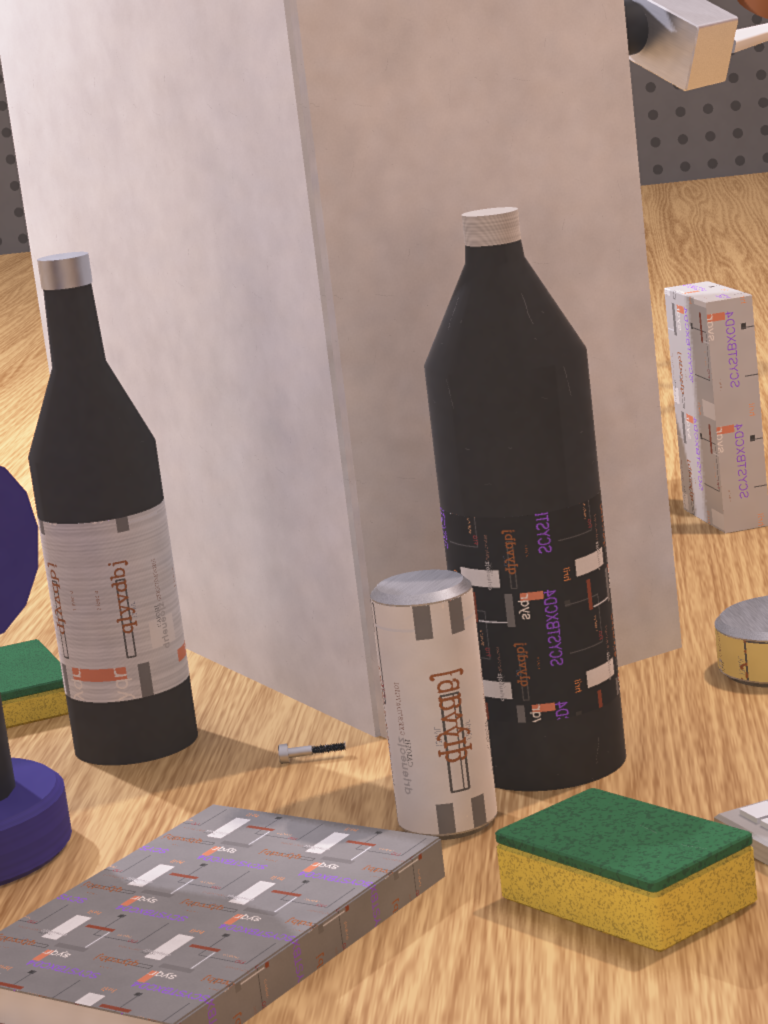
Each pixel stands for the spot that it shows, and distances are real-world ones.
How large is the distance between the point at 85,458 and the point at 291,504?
0.137 meters

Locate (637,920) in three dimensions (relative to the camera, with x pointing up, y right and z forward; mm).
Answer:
(-186, 115, 1042)

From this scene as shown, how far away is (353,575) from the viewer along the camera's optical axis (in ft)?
4.404

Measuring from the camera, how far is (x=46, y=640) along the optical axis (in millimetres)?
1647

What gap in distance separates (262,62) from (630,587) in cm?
39.8

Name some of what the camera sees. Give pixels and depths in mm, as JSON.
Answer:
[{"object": "box", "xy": [717, 405], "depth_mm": 1687}, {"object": "bottle", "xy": [106, 543], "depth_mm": 1336}]

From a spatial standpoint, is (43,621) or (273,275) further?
(43,621)

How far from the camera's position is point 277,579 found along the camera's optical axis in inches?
56.46

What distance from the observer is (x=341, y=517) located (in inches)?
52.73

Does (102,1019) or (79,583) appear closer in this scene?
(102,1019)

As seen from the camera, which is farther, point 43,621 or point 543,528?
point 43,621

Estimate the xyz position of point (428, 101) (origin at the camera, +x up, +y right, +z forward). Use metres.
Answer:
(0.234, 0.025, 1.307)

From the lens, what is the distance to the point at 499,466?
1.206m

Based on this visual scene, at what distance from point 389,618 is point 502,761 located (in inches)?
5.17

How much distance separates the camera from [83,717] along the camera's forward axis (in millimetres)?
1372

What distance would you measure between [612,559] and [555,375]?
0.251 meters

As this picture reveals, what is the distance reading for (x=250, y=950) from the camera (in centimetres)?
104.2

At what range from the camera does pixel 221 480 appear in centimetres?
147.4
